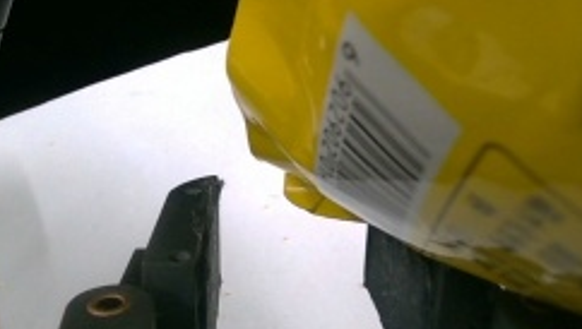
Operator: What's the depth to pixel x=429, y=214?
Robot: roughly 63 mm
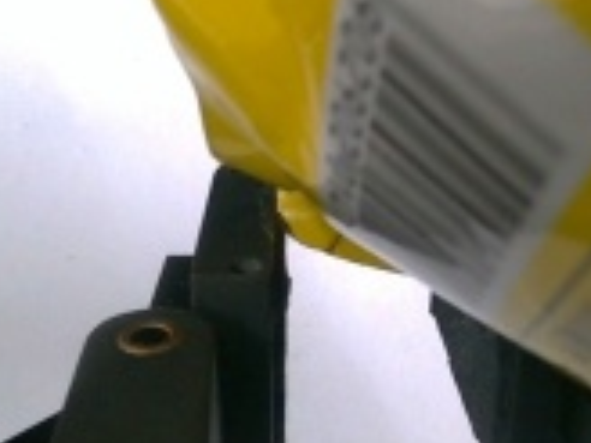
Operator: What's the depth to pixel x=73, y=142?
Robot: roughly 293 mm
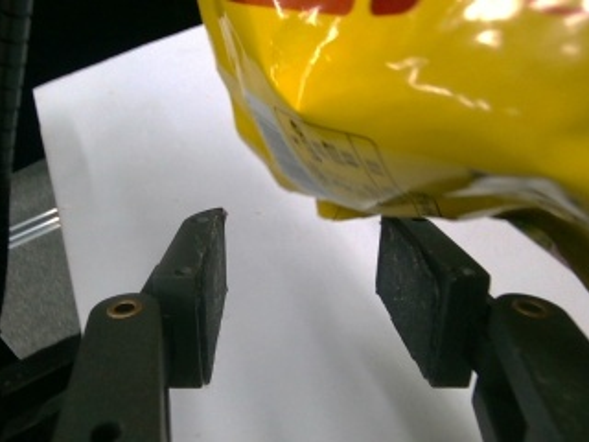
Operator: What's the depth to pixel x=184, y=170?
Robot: roughly 250 mm
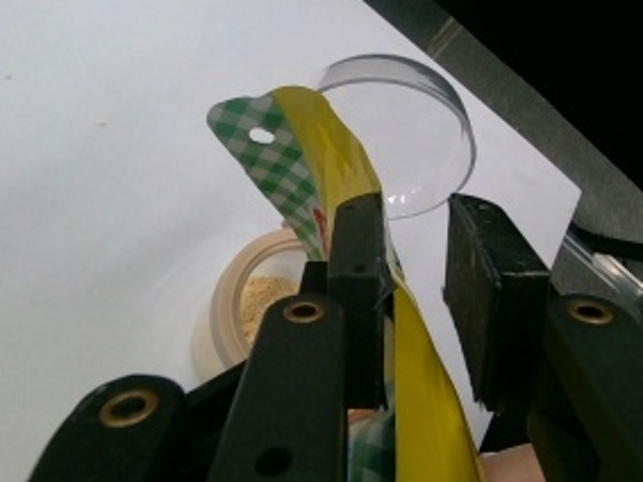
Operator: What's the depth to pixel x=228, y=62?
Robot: roughly 367 mm
